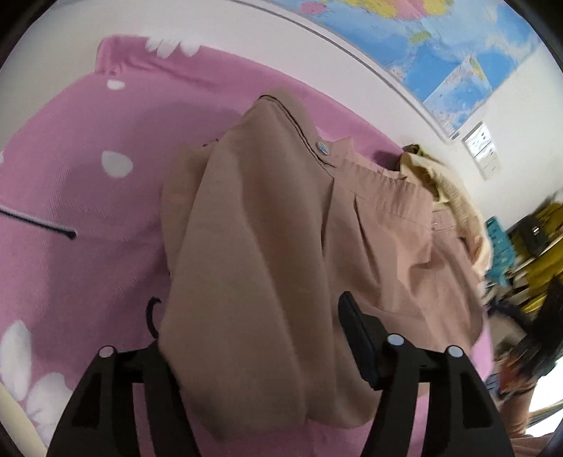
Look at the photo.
which of the point at <409, 109> and the tan shirt at <265, 245> does the camera see from farther away
Answer in JSON.

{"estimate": "point at <409, 109>"}

From this vantage point, how far off is the cream garment at <448, 199>, in centimetres? Round it. Answer in JSON.

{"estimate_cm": 34}

Find the distance between the point at <224, 152> and the camera. I need it in centimetres. Round it. Answer in JSON.

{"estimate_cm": 13}

The point at <464, 202> — depth, in centimetres? Round it. Answer in JSON.

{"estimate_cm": 31}

Which lies at the greater depth: the point at <231, 225> or the point at <337, 130>? Answer in JSON.

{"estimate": "point at <337, 130>"}

